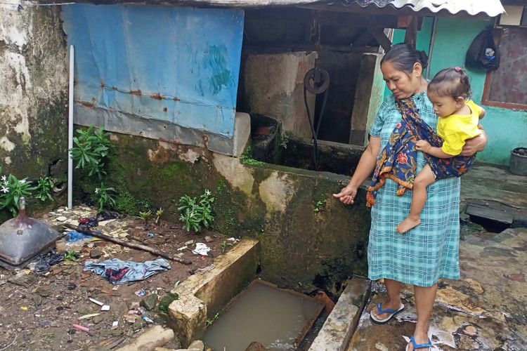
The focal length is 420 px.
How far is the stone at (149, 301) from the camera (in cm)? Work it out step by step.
Opposite edges: (143, 307), (157, 294)
Physical size ≈ 16.2 cm
Apparent size = √((157 - 143)² + (307 - 294)²) = 19 px
Depth = focal length × physical size / apparent size = 420 × 16.2 / 19 = 358.1 cm
